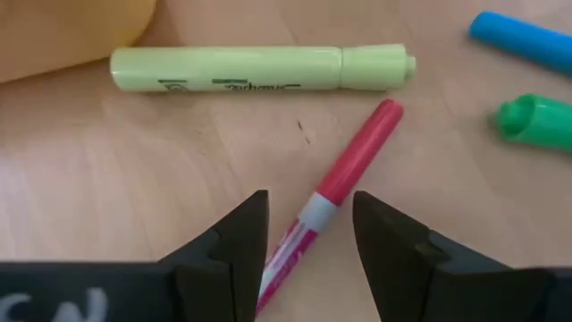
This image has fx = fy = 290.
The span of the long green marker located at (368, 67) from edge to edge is 17 millimeters.
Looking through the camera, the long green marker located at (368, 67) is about 111 millimeters away.
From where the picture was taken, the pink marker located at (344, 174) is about 115 millimeters away.
